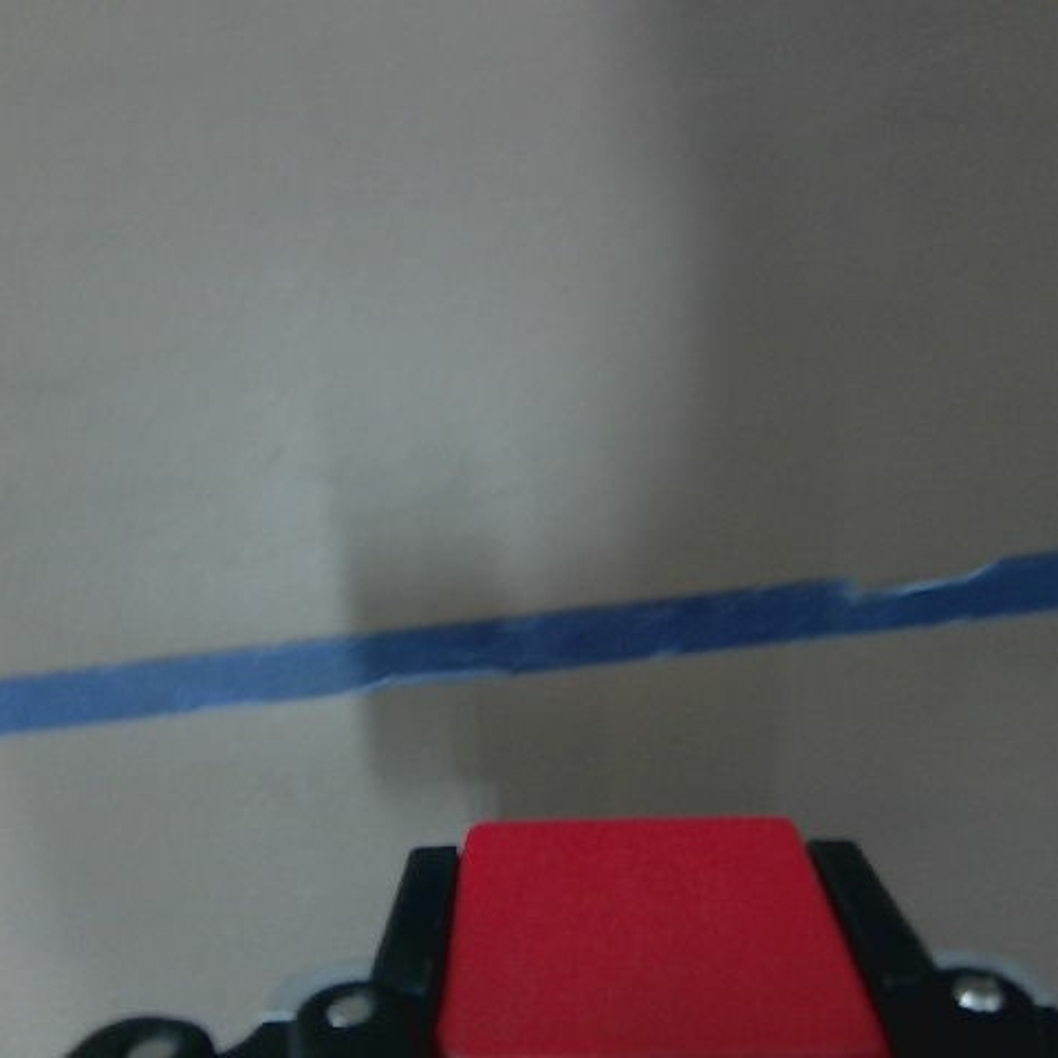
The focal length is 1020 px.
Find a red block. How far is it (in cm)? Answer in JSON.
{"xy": [629, 937], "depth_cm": 12.0}
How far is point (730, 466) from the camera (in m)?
0.18
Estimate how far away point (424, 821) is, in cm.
19.5
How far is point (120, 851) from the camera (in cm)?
19.7
